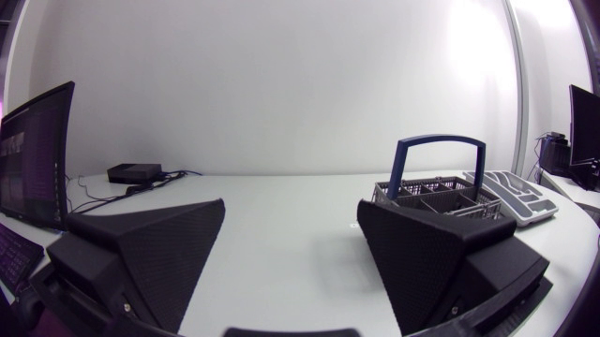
Of point (189, 163) and point (351, 235), the one nearer the lens is point (351, 235).
A straight line from point (336, 190) to point (243, 60) would be 22 inches long.
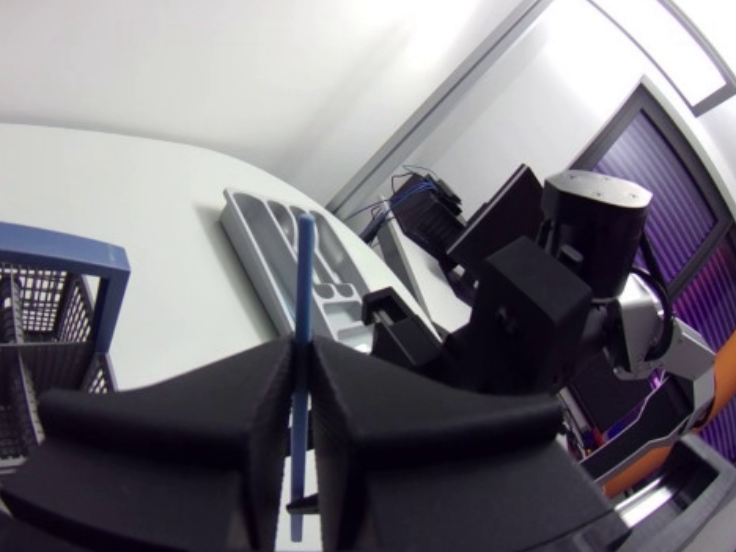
Of point (62, 403) and point (73, 178), the one nearer the lens is point (62, 403).
A straight line from point (420, 271) to point (351, 329) would be 28 inches long.
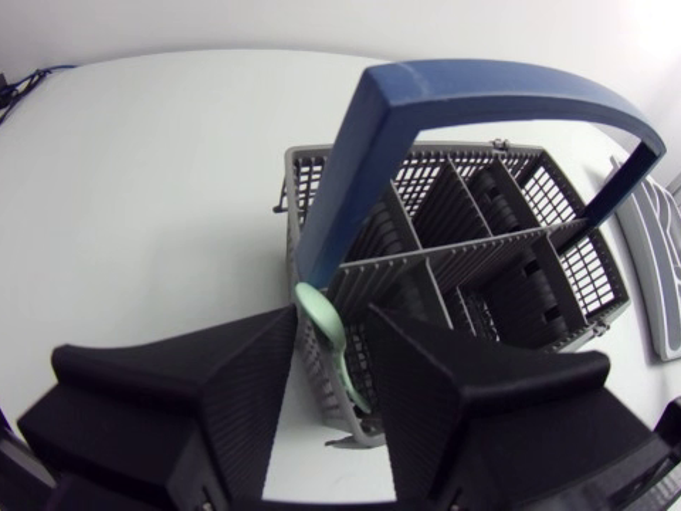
Of point (348, 196) and point (521, 199), the one nearer the lens is point (348, 196).
A straight line from point (348, 196) to point (556, 148) would be 22 inches long.
